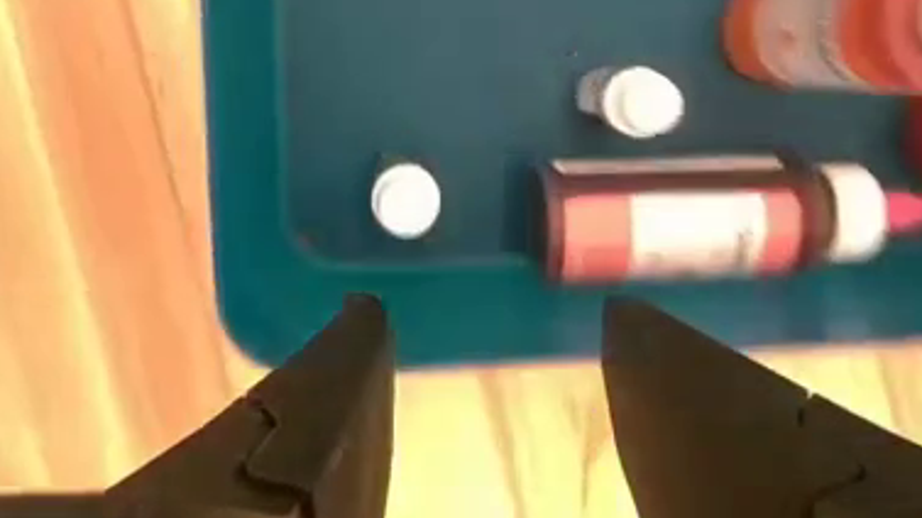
Would a rule saying the gripper must be to the left of the pink-tipped bottle @ 715,221, in the camera's view, be satisfied?
Yes
If a robot used the orange-capped bottle @ 910,8's position as its estimate of where the pink-tipped bottle @ 715,221 is, which way would that estimate be off in the image, right or left?
Right
Calling sorted(objects, key=lambda o: o.y) on pixel coordinates with y pointing down, which is first, the orange-capped bottle @ 910,8 or the pink-tipped bottle @ 715,221?
The orange-capped bottle
